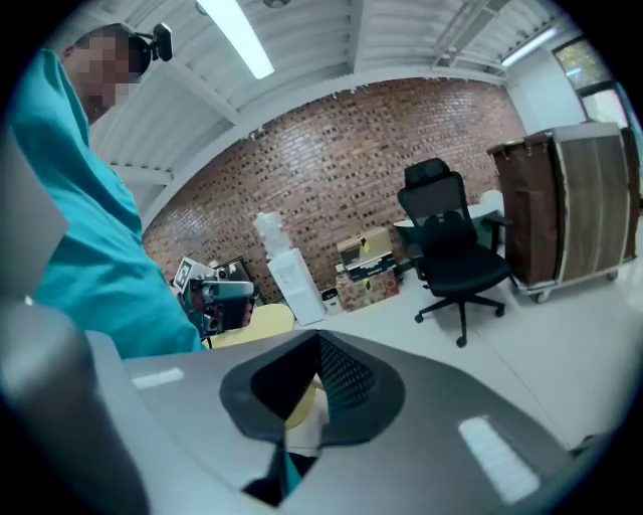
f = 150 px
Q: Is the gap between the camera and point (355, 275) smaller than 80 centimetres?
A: no
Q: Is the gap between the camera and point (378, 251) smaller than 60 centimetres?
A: no
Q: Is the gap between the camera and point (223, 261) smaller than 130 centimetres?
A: no
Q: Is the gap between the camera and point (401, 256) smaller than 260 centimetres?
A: yes
